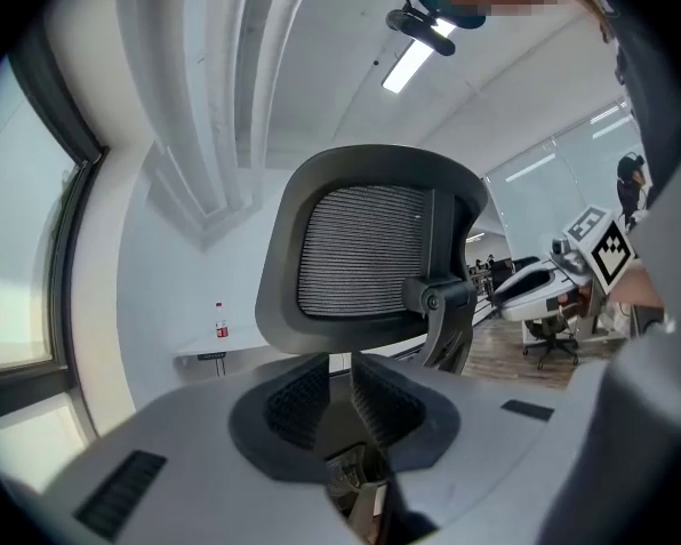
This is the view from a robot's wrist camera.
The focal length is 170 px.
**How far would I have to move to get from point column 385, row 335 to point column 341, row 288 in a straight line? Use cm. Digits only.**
6.1

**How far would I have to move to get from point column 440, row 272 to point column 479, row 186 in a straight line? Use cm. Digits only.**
11.4

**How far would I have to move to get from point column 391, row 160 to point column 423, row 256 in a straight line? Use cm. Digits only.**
9.3

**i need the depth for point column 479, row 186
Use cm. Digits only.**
15.4

